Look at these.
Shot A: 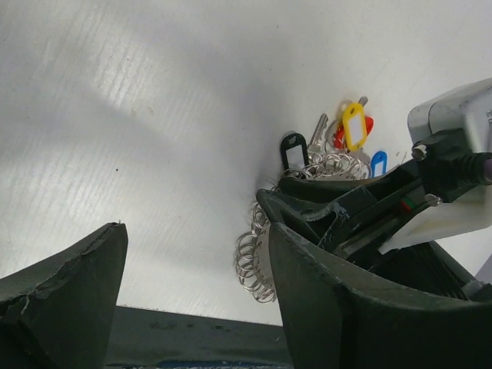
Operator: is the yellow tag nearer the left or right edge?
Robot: right
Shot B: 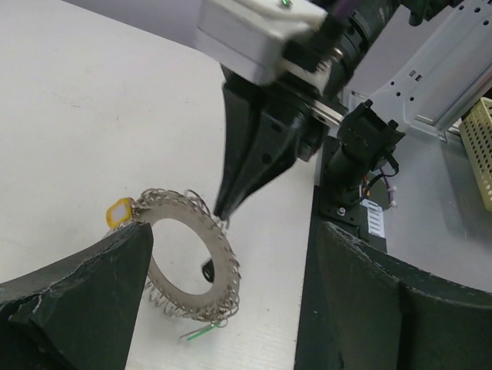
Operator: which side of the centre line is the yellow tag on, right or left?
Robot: left
